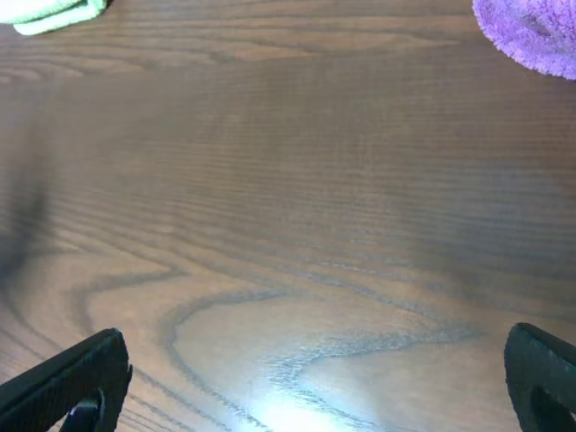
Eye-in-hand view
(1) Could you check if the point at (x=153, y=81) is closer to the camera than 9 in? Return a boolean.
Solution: False
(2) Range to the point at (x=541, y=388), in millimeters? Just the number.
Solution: 78
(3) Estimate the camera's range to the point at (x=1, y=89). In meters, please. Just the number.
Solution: 0.479
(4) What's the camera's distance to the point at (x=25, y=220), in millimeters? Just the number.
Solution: 377
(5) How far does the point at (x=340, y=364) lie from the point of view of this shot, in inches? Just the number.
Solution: 8.5
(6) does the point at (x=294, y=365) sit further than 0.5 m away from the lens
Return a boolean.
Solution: False
